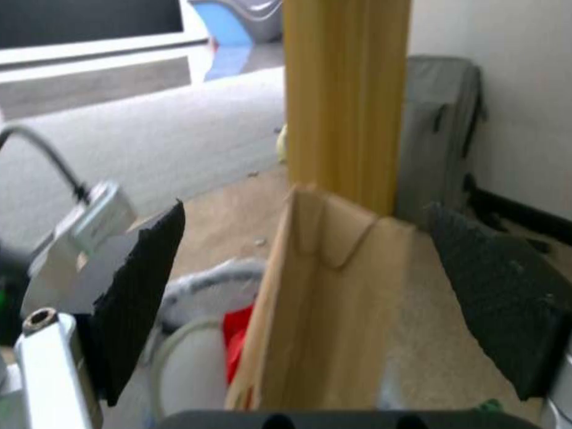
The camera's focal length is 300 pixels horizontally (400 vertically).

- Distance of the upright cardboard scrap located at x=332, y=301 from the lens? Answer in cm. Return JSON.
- {"answer_cm": 21.2}
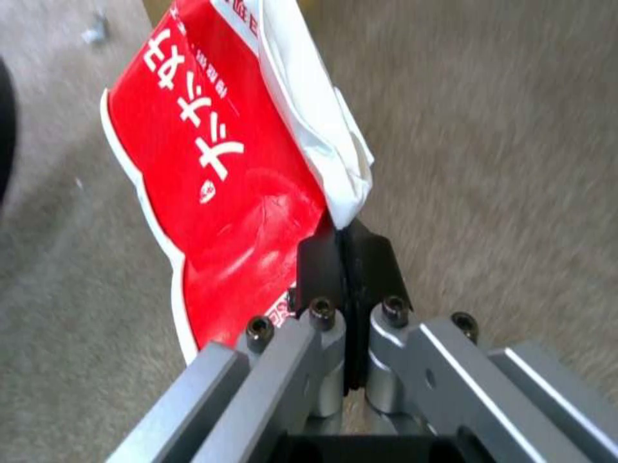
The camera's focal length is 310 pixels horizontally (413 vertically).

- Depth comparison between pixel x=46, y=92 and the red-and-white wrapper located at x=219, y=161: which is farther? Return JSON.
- {"answer": "pixel x=46, y=92"}
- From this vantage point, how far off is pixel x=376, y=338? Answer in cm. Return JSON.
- {"answer_cm": 9.4}
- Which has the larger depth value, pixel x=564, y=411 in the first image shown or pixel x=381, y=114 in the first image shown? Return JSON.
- {"answer": "pixel x=381, y=114 in the first image shown"}
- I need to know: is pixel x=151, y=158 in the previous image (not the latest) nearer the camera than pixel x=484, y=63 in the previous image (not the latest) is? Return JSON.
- {"answer": false}
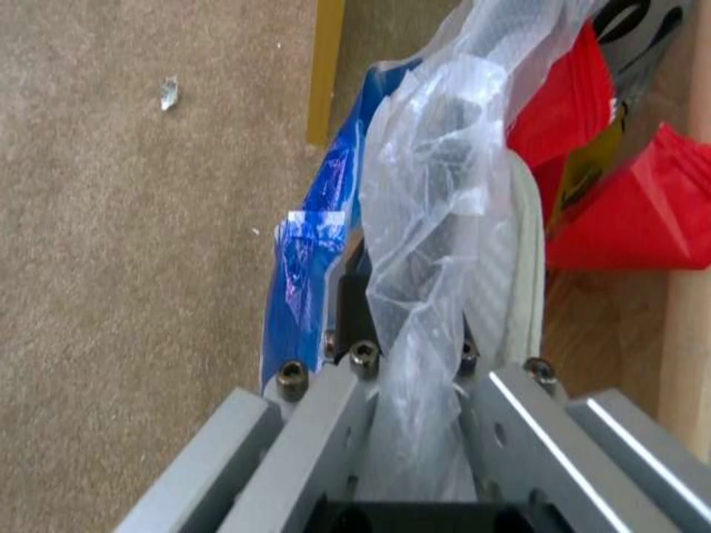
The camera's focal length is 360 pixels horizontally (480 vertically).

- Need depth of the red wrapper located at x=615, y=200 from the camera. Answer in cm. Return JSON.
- {"answer_cm": 9.9}
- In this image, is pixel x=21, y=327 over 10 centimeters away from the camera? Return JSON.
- {"answer": true}
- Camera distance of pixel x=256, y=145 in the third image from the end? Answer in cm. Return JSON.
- {"answer_cm": 161.2}
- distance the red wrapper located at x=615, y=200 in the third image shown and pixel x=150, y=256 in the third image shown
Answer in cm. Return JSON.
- {"answer_cm": 38.8}
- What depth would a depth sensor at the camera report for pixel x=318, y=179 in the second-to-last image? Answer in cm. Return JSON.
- {"answer_cm": 12.9}
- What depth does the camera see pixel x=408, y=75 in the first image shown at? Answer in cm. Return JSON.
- {"answer_cm": 95.4}
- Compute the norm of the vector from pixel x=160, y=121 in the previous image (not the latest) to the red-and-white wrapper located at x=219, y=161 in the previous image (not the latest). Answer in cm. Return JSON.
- {"answer_cm": 3.9}
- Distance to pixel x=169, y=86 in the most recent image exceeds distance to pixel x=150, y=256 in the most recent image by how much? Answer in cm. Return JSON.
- {"answer_cm": 6.6}
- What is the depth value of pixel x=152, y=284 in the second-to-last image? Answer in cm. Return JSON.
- {"answer_cm": 24.0}
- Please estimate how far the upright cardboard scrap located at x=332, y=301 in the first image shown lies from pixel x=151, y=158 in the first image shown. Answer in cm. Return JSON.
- {"answer_cm": 151.8}
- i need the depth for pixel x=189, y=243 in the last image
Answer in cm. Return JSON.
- {"answer_cm": 37.9}
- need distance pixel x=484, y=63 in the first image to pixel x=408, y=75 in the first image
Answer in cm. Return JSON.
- {"answer_cm": 20.5}
